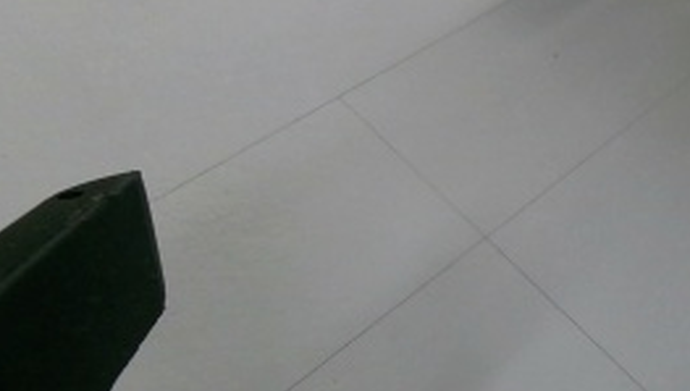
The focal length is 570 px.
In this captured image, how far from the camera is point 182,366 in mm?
187

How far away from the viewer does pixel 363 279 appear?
0.203 metres

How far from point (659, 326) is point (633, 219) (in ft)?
0.149

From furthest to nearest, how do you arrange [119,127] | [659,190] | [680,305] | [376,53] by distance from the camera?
[376,53] → [119,127] → [659,190] → [680,305]

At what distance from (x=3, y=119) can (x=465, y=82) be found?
0.196 m

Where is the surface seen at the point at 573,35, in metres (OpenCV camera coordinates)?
(0.112, -0.078, 0.274)

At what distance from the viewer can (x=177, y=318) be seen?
0.197 meters

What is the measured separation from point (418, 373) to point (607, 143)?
13.2 cm

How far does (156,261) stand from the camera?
0.298 feet

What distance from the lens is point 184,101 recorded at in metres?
0.256

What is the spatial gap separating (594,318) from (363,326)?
82 millimetres

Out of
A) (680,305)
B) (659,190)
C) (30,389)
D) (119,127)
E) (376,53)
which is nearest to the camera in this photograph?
(30,389)

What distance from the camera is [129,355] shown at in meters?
0.083

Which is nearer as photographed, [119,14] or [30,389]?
[30,389]

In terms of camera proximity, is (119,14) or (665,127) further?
(119,14)

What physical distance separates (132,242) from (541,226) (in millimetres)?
168

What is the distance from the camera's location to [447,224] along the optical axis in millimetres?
216

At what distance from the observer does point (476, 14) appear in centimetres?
28.6

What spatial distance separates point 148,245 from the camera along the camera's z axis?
8.9 cm

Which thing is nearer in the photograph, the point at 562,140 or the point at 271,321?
the point at 271,321

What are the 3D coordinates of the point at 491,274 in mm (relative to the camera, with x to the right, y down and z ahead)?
(54, 29, 203)

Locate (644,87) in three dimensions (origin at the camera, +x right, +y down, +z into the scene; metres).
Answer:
(0.138, -0.050, 0.253)
